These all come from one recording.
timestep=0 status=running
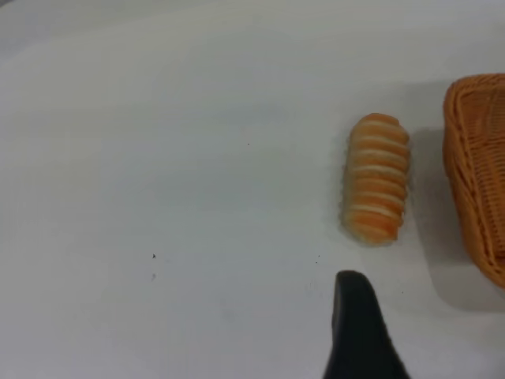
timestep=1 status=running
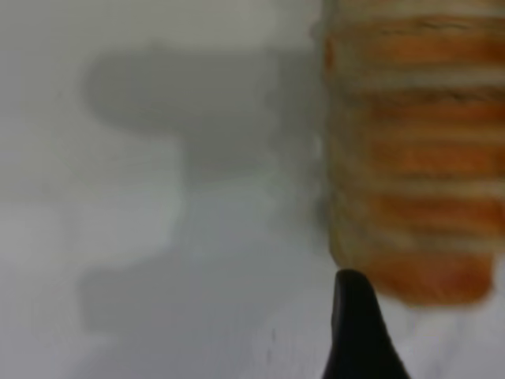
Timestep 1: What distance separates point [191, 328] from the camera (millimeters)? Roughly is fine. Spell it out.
one hundred ninety millimetres
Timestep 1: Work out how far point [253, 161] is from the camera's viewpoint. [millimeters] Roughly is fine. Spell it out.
one hundred eighty-six millimetres
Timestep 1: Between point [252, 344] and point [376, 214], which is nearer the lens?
point [376, 214]
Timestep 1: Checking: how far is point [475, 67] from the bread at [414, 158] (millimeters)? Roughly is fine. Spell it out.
thirty-one millimetres
